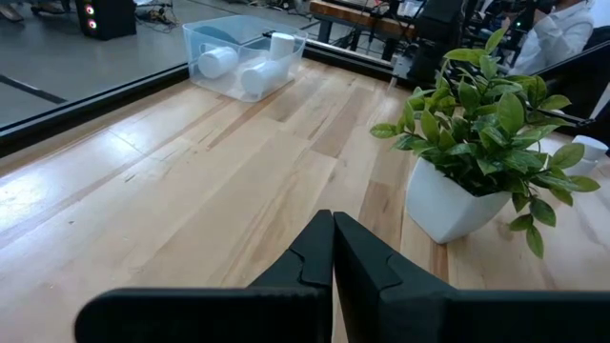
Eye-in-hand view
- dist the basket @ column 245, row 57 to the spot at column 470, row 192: 0.359 metres
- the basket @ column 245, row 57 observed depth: 0.460 metres
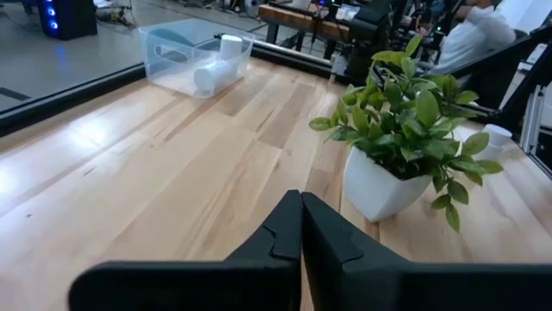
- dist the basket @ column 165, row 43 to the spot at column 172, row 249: 0.346 metres
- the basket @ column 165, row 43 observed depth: 0.447 metres
